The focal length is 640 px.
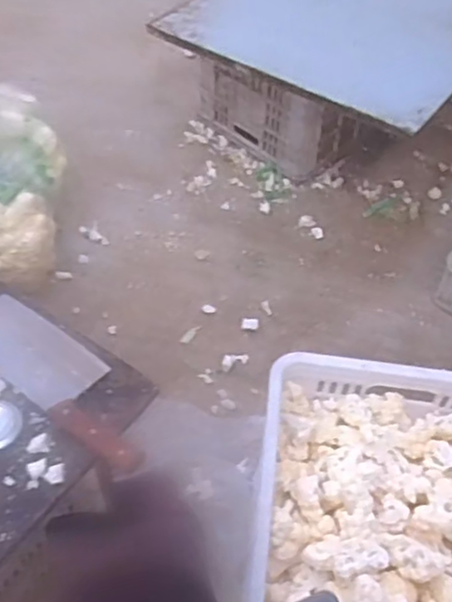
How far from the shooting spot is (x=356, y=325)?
1.227m

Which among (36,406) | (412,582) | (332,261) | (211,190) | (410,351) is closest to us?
(412,582)

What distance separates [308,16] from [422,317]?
763 millimetres

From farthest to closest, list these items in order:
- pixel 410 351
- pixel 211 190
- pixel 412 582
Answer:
pixel 211 190
pixel 410 351
pixel 412 582

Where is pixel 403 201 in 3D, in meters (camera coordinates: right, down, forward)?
(0.413, -0.232, 1.473)

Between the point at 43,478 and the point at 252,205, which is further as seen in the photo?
the point at 252,205

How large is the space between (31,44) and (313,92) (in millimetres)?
1135

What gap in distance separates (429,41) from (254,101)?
414 millimetres

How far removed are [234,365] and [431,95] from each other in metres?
0.662

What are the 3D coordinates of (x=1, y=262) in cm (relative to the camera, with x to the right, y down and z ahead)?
(-38.5, -6.5, 112.4)

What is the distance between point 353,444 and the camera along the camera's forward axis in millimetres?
781

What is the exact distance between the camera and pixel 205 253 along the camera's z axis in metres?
1.332

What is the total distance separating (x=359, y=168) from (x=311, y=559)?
1.072 metres

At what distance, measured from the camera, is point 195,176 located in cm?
150.9

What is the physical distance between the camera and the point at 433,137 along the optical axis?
165.0 centimetres

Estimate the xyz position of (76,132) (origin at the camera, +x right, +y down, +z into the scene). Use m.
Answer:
(-0.359, -0.404, 1.569)

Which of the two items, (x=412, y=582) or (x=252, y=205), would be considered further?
(x=252, y=205)

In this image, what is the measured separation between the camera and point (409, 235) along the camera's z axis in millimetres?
1413

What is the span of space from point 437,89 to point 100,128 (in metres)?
0.803

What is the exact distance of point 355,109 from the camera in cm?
121.6

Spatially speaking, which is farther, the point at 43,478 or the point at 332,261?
the point at 332,261

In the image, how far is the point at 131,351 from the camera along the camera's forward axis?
1159 mm

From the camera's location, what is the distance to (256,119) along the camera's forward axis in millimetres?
1497
